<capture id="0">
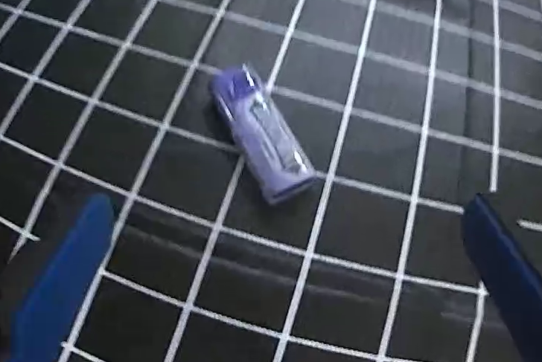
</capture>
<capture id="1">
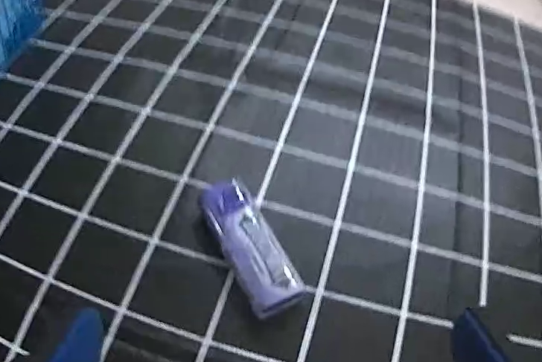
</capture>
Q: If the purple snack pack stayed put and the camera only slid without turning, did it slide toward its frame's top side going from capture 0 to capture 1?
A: yes
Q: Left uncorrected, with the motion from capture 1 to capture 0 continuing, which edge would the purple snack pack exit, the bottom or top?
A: top
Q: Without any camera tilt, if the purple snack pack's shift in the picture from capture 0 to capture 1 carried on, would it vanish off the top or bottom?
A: bottom
